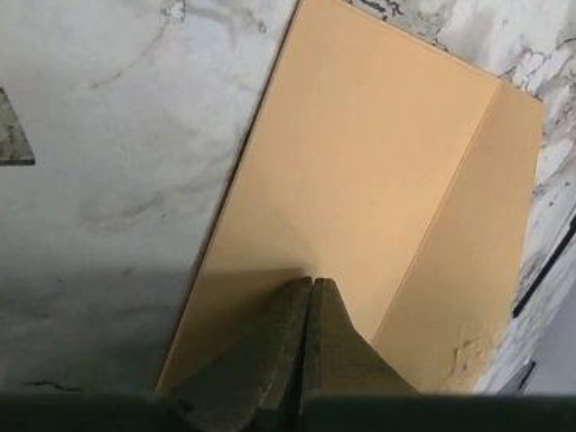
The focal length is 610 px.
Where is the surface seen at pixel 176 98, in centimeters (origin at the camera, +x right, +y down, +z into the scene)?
(-1.6, -1.7, 9.2)

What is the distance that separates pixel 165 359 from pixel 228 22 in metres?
0.07

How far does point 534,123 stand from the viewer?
188 millimetres

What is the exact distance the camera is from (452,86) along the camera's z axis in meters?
0.16

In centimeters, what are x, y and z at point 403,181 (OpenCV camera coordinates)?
(3.2, -1.0, 16.6)

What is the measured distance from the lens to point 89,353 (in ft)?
0.35

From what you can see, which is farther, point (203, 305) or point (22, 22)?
point (203, 305)

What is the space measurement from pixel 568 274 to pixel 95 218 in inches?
25.09

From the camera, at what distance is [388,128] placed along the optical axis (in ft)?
0.48

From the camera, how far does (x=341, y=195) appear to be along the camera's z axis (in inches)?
5.67

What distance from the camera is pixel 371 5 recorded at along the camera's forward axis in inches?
4.58

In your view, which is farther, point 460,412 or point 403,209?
point 403,209

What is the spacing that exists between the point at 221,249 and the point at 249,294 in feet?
0.07

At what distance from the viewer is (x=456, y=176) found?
0.19 metres

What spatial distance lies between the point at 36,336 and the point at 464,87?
0.13m

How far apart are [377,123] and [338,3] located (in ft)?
0.12

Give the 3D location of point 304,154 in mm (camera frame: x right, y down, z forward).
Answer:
(3, -12, 124)

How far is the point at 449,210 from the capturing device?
19.6 cm

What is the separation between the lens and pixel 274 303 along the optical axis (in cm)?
12.5

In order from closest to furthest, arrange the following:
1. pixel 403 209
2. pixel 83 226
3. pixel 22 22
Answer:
pixel 22 22
pixel 83 226
pixel 403 209

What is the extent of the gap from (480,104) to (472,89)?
0.44 inches

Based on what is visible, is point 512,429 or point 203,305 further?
point 203,305

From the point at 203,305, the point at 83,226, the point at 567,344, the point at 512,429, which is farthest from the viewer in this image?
the point at 567,344
